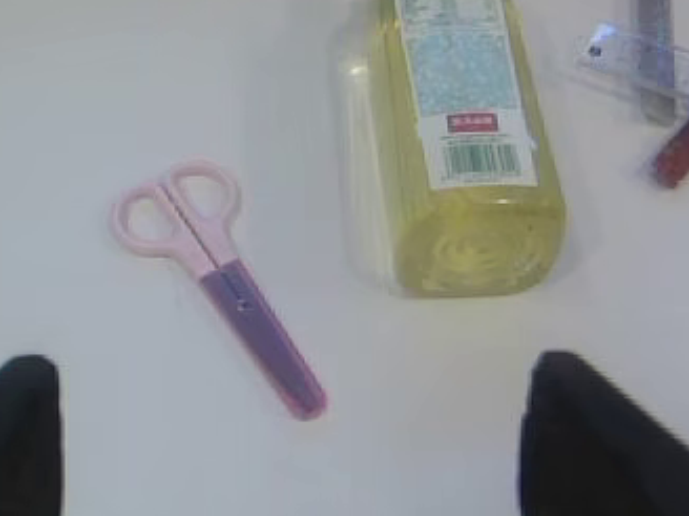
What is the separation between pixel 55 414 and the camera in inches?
4.64

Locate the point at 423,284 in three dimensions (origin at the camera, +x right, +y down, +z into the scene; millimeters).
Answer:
(30, 10, 399)

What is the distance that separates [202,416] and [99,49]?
0.631 feet

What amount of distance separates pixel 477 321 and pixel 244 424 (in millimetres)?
97

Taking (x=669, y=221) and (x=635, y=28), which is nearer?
(x=669, y=221)

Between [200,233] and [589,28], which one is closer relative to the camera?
[200,233]

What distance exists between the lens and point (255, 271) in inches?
16.20

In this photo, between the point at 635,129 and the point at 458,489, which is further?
the point at 635,129

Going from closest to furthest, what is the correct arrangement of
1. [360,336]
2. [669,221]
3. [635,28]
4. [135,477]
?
[135,477], [360,336], [669,221], [635,28]

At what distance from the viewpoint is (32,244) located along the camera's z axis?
1.358ft

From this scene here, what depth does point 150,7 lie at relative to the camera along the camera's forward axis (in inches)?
19.26

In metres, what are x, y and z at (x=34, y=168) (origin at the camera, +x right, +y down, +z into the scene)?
(-0.133, -0.038, 0.434)

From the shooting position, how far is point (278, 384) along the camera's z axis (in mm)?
383

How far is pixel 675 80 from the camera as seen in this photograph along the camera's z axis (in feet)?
1.54

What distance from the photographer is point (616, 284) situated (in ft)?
1.36

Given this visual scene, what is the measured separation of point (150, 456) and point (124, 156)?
0.445 ft

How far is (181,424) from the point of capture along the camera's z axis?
37.6cm

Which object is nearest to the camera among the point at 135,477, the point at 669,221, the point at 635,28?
the point at 135,477

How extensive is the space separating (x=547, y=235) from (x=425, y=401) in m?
0.07

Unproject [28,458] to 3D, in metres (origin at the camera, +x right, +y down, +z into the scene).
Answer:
(-0.032, 0.020, 0.106)

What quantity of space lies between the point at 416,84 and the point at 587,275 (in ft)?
0.34

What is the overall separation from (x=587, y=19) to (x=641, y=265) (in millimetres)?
137

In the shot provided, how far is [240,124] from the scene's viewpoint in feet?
1.48
